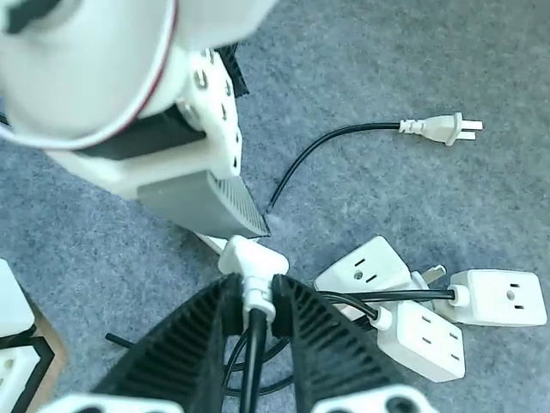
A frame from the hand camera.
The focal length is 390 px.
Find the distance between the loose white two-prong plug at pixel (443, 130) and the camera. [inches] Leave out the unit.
10.6
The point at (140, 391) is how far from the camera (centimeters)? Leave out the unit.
7.8
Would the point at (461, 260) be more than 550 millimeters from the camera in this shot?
No.
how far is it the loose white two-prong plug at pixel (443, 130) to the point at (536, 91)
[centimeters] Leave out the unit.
9.8
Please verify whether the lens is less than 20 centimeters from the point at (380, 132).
No.
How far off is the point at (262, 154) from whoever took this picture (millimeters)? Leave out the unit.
262
